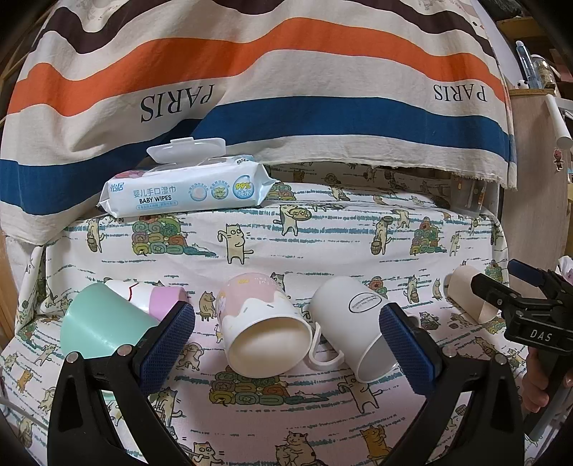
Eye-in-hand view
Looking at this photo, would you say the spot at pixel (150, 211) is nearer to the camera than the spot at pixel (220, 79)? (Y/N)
Y.

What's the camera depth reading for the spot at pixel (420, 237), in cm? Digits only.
30.8

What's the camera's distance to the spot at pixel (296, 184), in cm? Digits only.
36.0

